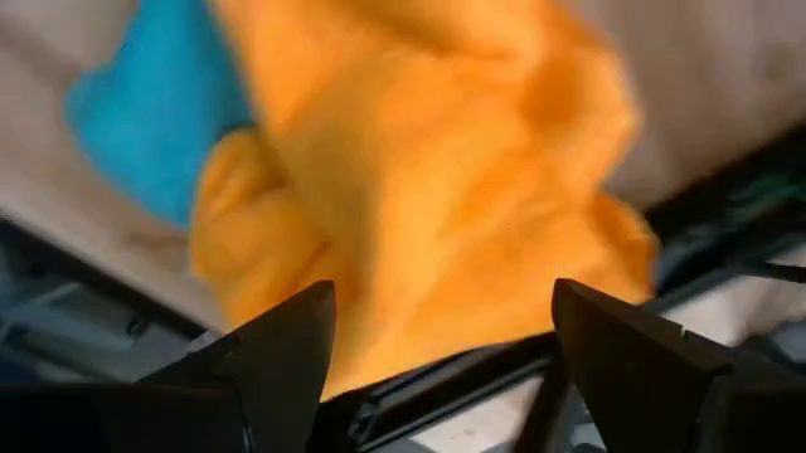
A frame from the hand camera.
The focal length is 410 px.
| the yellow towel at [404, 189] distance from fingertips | 2 inches |
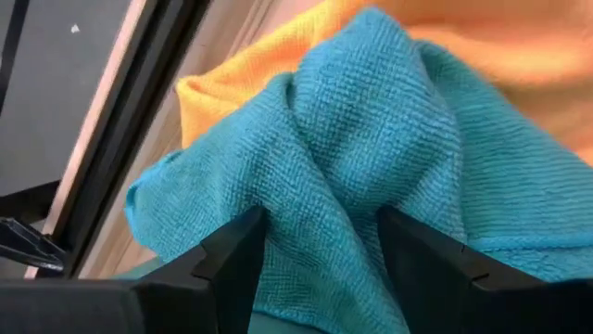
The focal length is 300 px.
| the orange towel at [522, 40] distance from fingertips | 4 inches |
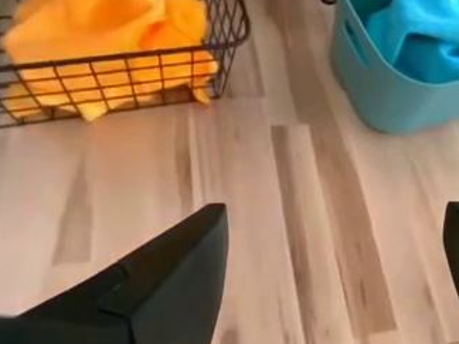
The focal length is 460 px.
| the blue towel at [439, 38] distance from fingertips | 16 inches |
